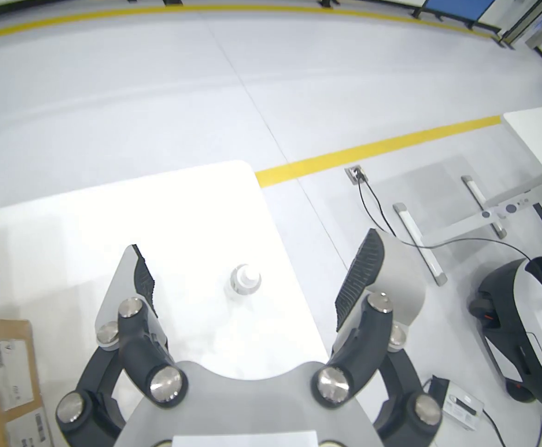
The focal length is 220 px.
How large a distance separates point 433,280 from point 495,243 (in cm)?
59.2

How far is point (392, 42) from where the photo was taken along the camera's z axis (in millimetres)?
2046

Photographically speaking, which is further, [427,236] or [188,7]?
[188,7]

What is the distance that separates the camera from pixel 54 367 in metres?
0.254

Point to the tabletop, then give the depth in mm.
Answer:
(109, 210), 339 mm

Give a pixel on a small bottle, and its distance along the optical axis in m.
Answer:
[246,279], 0.337 m

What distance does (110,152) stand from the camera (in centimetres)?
100.4

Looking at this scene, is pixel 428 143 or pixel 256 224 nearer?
pixel 256 224

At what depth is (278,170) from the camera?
1.206 meters

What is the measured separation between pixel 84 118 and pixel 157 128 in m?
0.361

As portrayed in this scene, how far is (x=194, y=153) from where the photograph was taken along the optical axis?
111.3 cm

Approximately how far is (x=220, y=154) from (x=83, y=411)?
1.186m

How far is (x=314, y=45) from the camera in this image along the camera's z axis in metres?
1.724

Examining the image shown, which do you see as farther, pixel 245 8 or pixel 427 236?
pixel 245 8

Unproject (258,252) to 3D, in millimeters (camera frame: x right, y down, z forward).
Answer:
(-25, 53, 376)

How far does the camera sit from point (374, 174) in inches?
53.71

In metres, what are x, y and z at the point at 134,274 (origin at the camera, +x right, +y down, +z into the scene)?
(-0.057, 0.022, 0.090)

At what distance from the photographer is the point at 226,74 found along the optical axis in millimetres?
1381

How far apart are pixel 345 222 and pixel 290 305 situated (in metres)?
0.899
